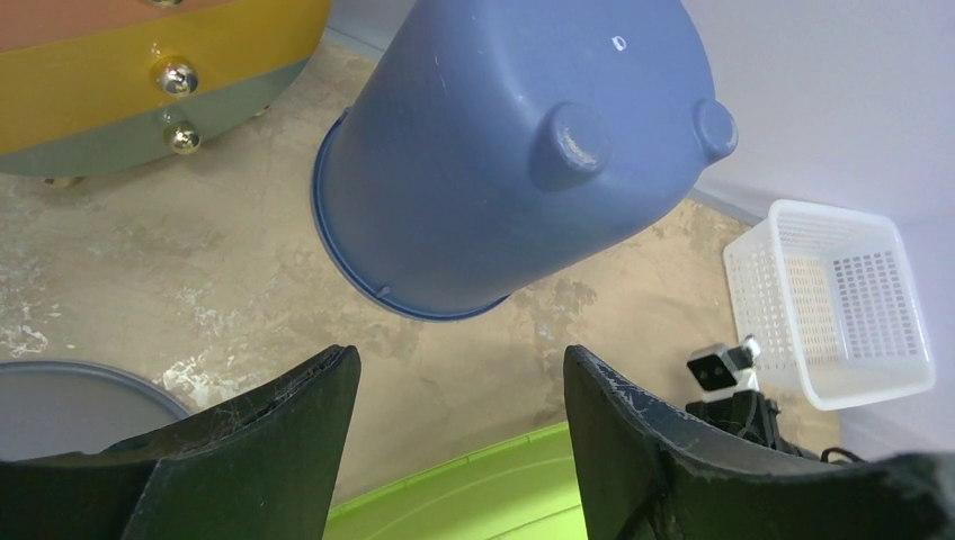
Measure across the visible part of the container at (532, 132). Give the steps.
True size ≈ 32.8 cm
Opposite edges: (318, 224), (695, 30)
Apparent size = sqrt((695 - 318)^2 + (224 - 30)^2) = 424 px
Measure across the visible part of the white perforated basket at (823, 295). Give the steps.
True size ≈ 26.5 cm
Opposite edges: (801, 202), (848, 406)
Apparent size = sqrt((848 - 801)^2 + (406 - 202)^2) = 209 px
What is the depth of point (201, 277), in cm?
38.5
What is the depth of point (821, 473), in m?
0.042
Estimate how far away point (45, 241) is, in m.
0.343
